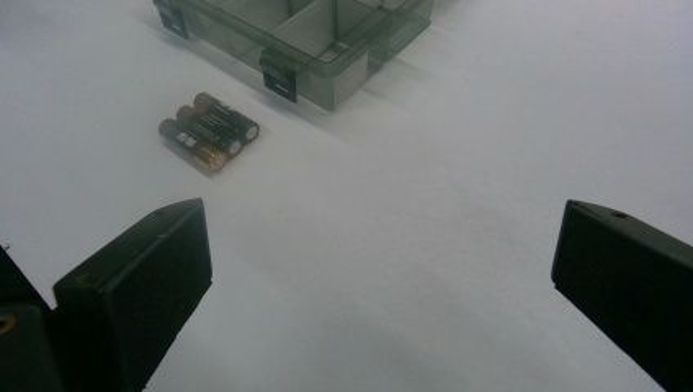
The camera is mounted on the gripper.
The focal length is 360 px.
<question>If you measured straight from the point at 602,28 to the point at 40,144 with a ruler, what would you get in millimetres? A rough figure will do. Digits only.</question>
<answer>424</answer>
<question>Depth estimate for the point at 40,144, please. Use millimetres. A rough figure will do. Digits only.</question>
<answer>236</answer>
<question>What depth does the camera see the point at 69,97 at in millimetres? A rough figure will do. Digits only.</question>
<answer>258</answer>
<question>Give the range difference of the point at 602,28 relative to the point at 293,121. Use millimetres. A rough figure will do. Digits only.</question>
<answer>41</answer>
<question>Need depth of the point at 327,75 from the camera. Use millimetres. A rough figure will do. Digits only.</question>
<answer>208</answer>
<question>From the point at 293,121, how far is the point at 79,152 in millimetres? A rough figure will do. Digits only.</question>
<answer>142</answer>
